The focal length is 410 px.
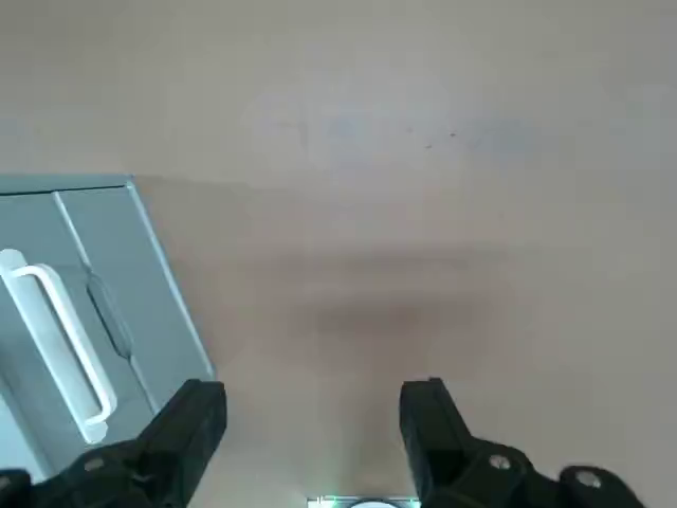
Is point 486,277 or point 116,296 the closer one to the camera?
point 116,296

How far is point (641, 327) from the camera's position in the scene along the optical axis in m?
0.62

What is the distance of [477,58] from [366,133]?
0.595ft

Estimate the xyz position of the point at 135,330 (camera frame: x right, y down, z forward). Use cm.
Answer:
(-26.1, 9.2, 51.7)

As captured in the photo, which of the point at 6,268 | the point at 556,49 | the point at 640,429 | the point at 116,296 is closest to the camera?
the point at 6,268

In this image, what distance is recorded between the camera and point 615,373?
639 millimetres

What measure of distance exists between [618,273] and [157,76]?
736 mm

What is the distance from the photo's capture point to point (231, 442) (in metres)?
0.69

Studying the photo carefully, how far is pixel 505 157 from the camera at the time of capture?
22.92 inches

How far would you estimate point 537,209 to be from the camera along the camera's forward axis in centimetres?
59.4

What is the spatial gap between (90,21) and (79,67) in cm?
6.4

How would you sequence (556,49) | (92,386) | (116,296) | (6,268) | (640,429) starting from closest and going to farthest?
(6,268), (92,386), (116,296), (556,49), (640,429)

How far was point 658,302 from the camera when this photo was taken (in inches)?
24.14

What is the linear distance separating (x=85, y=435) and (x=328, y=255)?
0.37 metres

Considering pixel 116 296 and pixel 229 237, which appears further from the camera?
pixel 229 237

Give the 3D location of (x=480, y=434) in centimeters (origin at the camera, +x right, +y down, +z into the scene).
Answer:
(23.0, 29.1, 67.2)

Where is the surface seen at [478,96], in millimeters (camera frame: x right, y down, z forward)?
(191, -226, 568)

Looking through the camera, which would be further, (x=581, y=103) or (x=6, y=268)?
(x=581, y=103)

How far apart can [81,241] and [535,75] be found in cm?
62.3

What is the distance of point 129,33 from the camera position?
1.876 ft

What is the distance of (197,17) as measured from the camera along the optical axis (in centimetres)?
56.4

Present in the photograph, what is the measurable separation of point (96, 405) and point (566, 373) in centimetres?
64.8

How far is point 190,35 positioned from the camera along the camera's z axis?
569 millimetres
